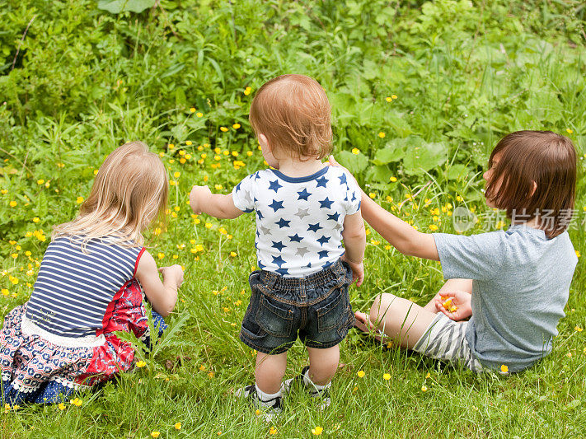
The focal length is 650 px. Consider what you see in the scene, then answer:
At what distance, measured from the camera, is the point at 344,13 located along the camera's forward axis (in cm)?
479

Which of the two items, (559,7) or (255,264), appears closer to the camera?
(255,264)

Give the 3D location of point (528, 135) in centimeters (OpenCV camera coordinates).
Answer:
(83, -30, 228)

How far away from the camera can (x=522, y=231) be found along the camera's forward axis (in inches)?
89.3

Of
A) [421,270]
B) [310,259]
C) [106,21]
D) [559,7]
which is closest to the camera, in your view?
[310,259]

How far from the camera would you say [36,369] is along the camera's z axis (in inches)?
88.4

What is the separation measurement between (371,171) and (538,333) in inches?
56.0

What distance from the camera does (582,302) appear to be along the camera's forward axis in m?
2.92

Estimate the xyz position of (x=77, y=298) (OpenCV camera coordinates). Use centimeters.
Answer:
(-75, 27, 229)

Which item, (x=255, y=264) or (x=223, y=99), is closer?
(x=255, y=264)

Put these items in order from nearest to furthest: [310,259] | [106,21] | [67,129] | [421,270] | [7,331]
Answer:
[310,259]
[7,331]
[421,270]
[67,129]
[106,21]

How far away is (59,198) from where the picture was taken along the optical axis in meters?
3.41

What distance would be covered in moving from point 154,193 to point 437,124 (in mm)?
2026

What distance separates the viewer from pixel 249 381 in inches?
96.6

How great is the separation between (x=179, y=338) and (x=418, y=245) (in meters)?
1.05

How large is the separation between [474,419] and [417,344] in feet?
1.25

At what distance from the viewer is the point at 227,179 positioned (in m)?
3.57

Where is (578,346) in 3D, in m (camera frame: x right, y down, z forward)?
(1.16, 0.52, 2.64)

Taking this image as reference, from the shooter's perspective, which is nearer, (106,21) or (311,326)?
(311,326)

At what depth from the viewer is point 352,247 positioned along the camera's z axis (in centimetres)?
215

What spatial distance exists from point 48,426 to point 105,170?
892 mm

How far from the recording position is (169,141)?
3806 mm

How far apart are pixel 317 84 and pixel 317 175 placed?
0.27 metres
